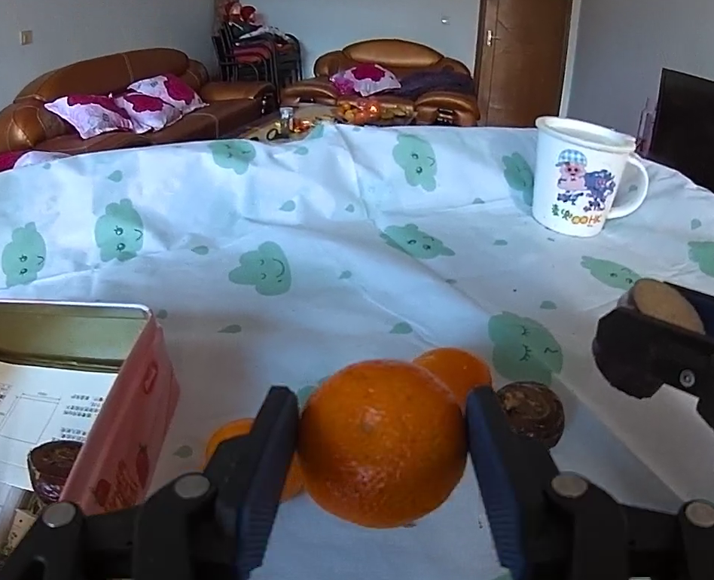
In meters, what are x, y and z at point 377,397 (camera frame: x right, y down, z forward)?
(0.005, 0.027, 0.112)

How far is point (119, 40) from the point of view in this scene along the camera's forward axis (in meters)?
2.73

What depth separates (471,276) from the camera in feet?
1.06

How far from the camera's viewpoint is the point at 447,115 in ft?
10.38

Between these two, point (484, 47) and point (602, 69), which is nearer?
point (602, 69)

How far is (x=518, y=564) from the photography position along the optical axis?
0.06 metres

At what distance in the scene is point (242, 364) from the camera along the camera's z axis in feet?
0.78

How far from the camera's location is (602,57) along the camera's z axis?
294.6 cm

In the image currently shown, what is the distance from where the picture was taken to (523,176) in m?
0.46

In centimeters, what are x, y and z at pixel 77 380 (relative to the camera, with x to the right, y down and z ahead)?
(-15.3, 5.0, 21.5)

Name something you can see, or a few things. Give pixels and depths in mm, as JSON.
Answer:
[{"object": "orange", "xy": [383, 441], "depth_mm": 106}]

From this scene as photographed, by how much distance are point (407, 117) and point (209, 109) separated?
1394 millimetres

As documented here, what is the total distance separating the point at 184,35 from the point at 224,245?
4.09 meters

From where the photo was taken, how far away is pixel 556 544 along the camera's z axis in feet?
0.21

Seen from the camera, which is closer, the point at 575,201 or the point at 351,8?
the point at 575,201

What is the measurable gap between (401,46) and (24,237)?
3.92 metres

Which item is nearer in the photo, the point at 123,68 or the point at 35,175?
the point at 35,175

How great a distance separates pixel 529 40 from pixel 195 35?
311.7 cm
